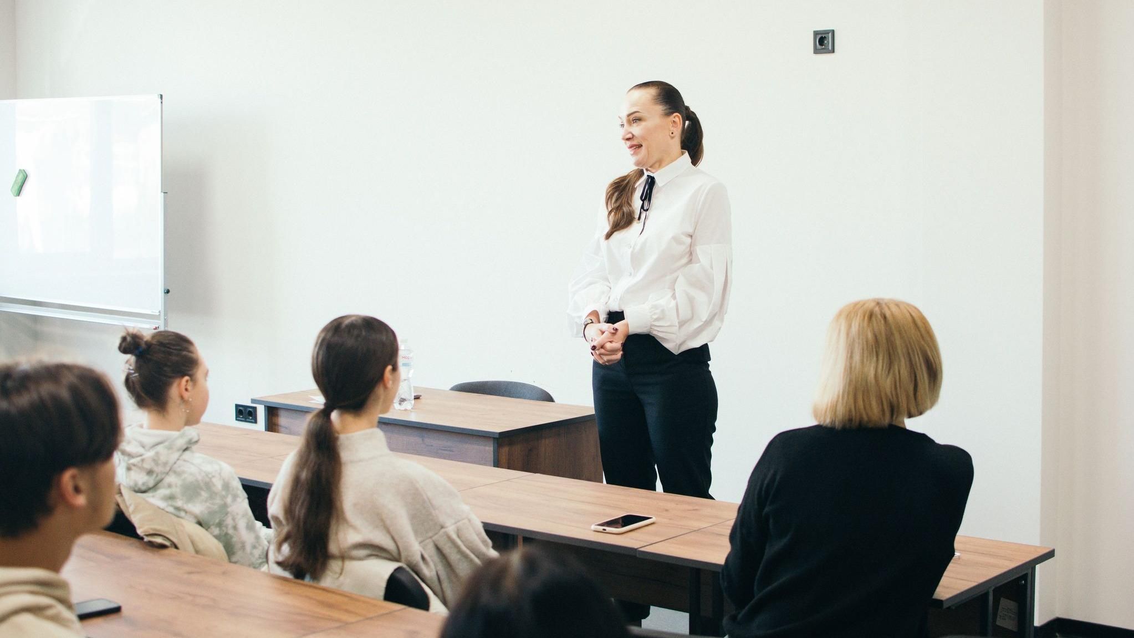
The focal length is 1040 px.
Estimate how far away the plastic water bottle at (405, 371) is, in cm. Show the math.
Edge pixels: (406, 343), (400, 410)
Real size across the view ≈ 24.3 cm
Size in pixels = √((406 - 400)² + (410 - 343)²) = 67 px
Depth = focal length × real size / size in pixels = 1040 × 24.3 / 67 = 377.2 cm
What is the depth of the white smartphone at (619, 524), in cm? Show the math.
Edge pixels: (596, 531), (649, 516)
Real size across the view ≈ 11.9 cm
Size in pixels = √((649 - 596)² + (531 - 516)²) = 55 px
Depth = focal length × real size / size in pixels = 1040 × 11.9 / 55 = 225.0 cm
